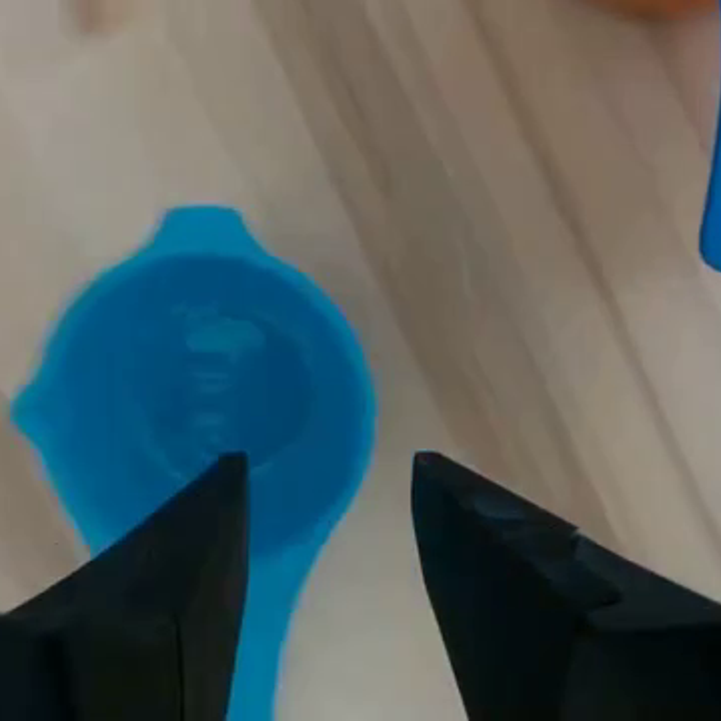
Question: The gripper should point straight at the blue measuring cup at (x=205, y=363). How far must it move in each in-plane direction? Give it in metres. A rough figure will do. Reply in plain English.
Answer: Move 0.03 m left and 0.00 m up to align with the blue measuring cup at (x=205, y=363).

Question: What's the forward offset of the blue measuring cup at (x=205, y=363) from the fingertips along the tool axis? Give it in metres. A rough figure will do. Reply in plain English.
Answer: Roughly 0.04 m ahead of the tips.

